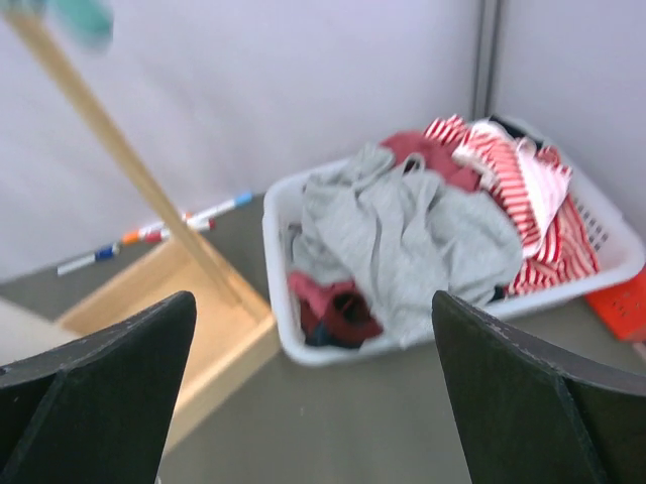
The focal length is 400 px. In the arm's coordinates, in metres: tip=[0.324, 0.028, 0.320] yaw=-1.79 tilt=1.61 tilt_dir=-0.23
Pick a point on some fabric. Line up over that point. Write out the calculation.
Fabric: pixel (394, 231)
Spot straight below the gripper: (390, 478)
Offset right in the image ≈ 0.039 m
Offset up in the image ≈ 0.181 m
Image right, in the arm's axes = (cos(yaw), sin(yaw)) = (cos(-1.79), sin(-1.79)) = (-0.217, -0.976)
Image up, in the arm's axes = (-sin(yaw), cos(yaw)) = (0.976, -0.217)
Move = offset right × image right + offset up × image up = 0.039 × (-0.217, -0.976) + 0.181 × (0.976, -0.217) = (0.168, -0.077) m
Goal = tip + move = (0.324, 0.028) + (0.168, -0.077) = (0.492, -0.049) m
Distance to move = √(0.168² + (-0.077)²) = 0.185 m
Lined up before moving (within 0.02 m)? 0.185 ≥ 0.02, so no
